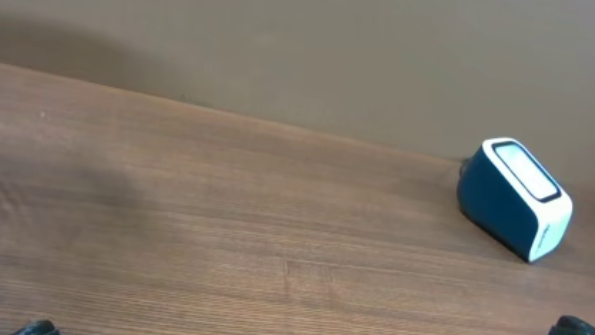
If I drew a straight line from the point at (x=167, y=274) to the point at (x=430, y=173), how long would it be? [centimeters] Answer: 40.0 centimeters.
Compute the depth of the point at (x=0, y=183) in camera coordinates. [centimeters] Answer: 37.3 centimeters.
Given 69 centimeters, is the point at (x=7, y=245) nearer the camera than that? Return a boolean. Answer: True
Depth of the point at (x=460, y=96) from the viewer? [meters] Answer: 0.633 meters.
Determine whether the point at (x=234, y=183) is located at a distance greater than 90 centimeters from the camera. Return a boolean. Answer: False
